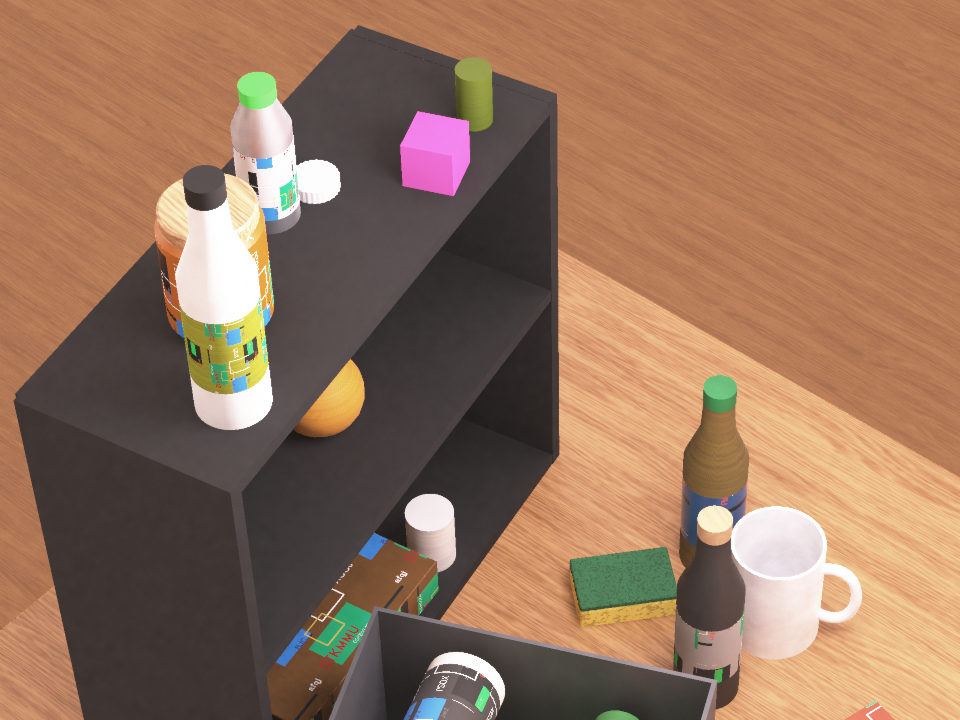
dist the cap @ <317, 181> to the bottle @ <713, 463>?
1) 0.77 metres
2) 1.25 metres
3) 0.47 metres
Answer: 3)
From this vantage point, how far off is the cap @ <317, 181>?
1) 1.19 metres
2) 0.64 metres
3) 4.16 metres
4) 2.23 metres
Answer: 4)
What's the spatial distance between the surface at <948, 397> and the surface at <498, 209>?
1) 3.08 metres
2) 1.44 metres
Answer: 2)
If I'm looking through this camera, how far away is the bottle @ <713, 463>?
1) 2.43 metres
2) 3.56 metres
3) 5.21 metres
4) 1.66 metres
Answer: 1)
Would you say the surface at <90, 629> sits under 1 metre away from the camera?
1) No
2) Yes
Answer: 1)
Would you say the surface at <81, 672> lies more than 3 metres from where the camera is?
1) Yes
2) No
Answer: 2)
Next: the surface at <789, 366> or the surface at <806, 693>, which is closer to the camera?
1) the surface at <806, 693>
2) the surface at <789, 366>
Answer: 1)
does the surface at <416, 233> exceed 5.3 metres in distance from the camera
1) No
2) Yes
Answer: 1)
